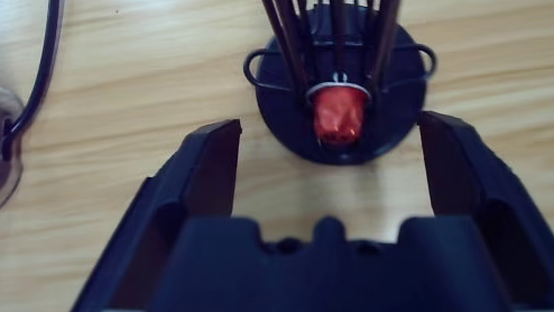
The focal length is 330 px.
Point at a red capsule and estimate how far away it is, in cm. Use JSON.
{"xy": [339, 115], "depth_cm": 17.6}
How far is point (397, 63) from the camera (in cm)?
21.5
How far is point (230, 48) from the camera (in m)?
0.234
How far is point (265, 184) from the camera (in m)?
0.208
